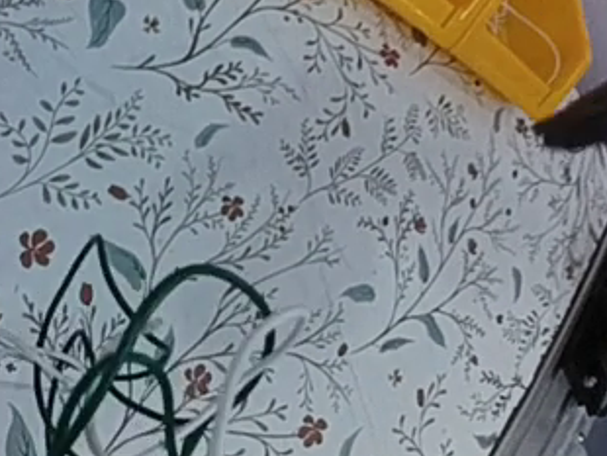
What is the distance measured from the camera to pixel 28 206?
0.26 meters

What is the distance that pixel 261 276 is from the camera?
0.34 m

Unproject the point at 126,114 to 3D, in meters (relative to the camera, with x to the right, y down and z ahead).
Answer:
(-0.083, -0.053, 0.303)

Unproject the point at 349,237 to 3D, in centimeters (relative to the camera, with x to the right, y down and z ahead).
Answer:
(2.6, 0.6, 38.1)

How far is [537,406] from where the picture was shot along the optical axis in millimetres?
476

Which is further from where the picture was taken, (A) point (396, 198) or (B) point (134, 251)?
(A) point (396, 198)

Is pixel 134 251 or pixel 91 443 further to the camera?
pixel 134 251

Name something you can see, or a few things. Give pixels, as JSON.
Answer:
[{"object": "dark green cable", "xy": [96, 404]}, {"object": "white cable", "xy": [218, 439]}]

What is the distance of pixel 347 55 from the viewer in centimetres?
41.4

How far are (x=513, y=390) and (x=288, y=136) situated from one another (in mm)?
251

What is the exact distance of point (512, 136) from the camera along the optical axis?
526 mm

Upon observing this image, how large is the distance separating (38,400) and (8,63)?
147mm

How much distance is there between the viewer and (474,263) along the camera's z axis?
45.5 cm

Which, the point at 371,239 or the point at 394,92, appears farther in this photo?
the point at 394,92

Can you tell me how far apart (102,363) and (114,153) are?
0.313ft

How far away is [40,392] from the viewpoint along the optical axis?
252 mm

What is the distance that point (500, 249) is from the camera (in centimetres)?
48.1

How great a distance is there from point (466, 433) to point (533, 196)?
208 mm
